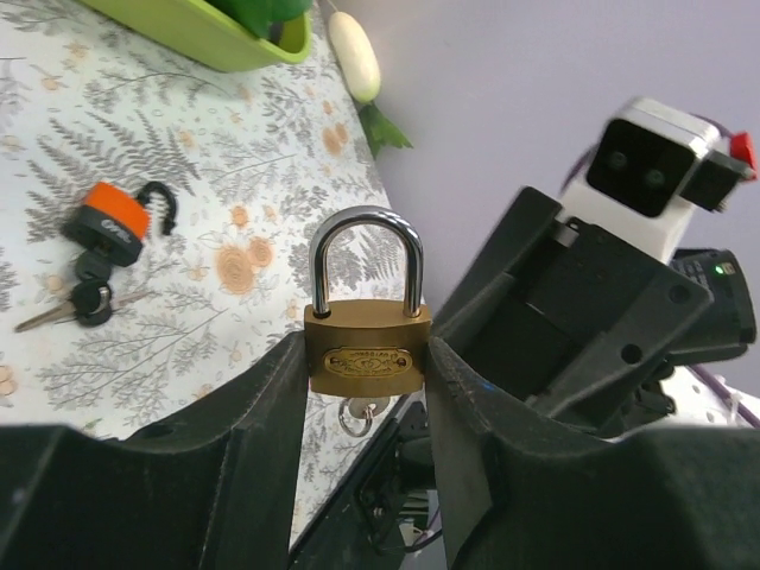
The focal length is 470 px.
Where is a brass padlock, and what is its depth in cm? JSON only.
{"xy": [365, 343], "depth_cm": 13.2}
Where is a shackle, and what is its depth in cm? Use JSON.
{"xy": [341, 220], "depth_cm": 12.2}
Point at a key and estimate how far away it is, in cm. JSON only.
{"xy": [88, 297], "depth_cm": 28.2}
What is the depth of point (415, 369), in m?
0.136
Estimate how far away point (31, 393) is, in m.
0.259
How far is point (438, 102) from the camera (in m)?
0.699
